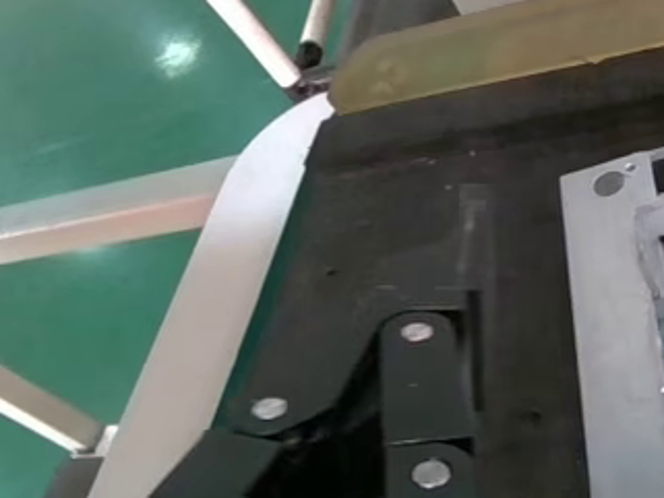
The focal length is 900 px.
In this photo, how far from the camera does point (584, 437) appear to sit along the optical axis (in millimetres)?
210

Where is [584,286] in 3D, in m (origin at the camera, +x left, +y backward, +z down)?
(-0.063, -0.220, 0.010)

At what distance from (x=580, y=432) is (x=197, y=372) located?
0.140 meters

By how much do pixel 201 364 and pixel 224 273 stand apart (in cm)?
4.0

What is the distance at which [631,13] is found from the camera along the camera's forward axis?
28.4 centimetres

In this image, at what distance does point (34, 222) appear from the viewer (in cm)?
60.7

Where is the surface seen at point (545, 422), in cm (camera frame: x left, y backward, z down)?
(-5.3, -22.0, 4.3)

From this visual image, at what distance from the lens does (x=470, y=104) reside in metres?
0.298

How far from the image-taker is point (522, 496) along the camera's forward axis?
212 mm

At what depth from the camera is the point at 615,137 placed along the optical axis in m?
0.259

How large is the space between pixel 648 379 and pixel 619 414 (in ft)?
0.035

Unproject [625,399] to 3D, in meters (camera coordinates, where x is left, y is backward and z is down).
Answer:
(-0.065, -0.195, 0.034)

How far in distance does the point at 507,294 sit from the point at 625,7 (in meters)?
0.112

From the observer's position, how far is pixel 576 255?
227mm

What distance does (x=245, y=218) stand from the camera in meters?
0.356

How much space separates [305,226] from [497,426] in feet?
0.360

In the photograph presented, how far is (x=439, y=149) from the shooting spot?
0.297m
